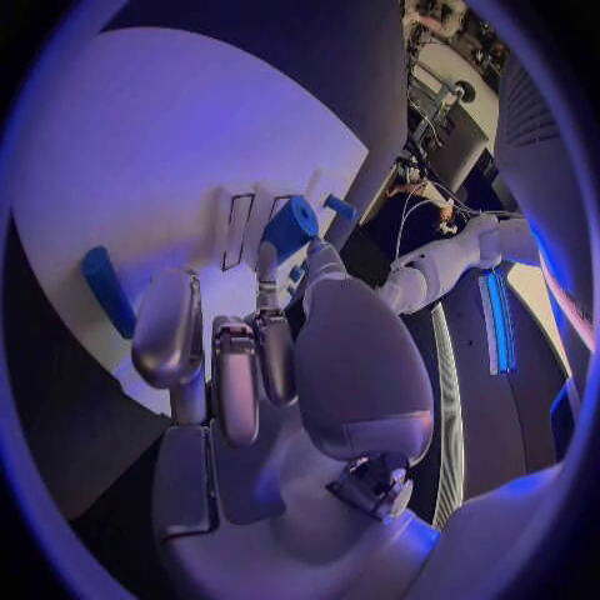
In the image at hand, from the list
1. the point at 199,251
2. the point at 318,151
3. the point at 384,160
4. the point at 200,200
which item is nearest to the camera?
the point at 200,200

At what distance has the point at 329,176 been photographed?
194mm

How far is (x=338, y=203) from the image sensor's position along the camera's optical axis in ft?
0.692

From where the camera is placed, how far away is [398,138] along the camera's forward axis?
33.9 cm

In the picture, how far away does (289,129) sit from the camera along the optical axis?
10.0 centimetres

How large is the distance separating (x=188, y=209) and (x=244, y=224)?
1.61 inches

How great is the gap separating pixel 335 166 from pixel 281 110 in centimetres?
12.7

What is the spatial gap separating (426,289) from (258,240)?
0.375m

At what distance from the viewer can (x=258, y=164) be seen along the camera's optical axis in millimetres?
102

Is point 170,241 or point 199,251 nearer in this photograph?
point 170,241

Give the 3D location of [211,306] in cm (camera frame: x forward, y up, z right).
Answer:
(16.4, -0.7, -8.9)

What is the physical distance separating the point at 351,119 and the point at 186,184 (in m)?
0.186

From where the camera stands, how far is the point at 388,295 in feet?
1.049

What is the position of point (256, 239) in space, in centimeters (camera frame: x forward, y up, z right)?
(13.4, 3.9, -3.2)

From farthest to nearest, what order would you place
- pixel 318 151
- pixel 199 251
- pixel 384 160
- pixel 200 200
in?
pixel 384 160 > pixel 318 151 > pixel 199 251 > pixel 200 200

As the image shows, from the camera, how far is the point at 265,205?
11.5cm

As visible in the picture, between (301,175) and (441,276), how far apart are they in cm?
36.5

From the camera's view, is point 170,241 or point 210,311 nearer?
point 170,241

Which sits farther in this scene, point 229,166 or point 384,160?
point 384,160

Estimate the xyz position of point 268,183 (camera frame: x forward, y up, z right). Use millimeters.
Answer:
(122, 74, -22)

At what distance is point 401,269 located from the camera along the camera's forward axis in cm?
32.6

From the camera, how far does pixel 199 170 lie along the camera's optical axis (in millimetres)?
73

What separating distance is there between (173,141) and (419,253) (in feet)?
1.460
